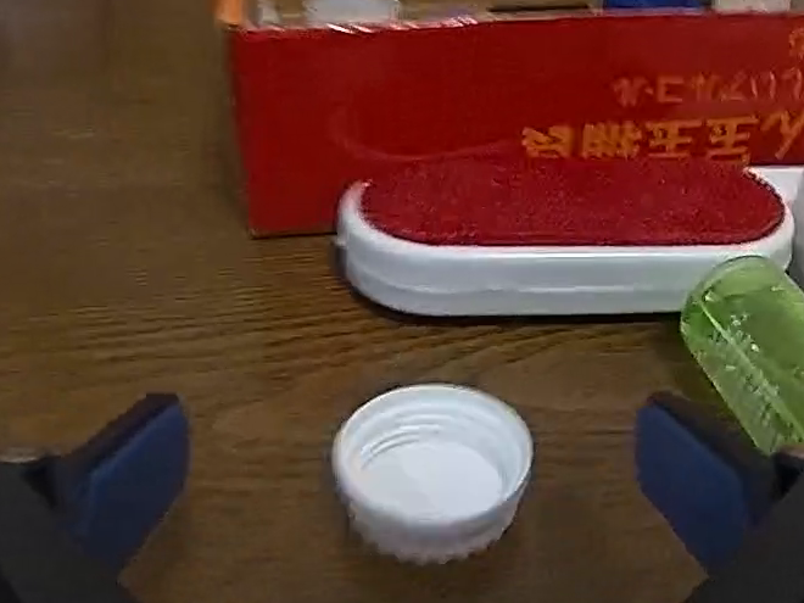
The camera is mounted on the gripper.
1. If I poke the right side of the white cap near (433, 474), as seen in the image, does it move closer to the red-and-white lint brush near (560, 230)?
a: yes b: no
b
2. In this photo, which way should my eyes move to go from the red-and-white lint brush near (560, 230) to the white cap near (433, 474), left or right?
a: right b: left
b
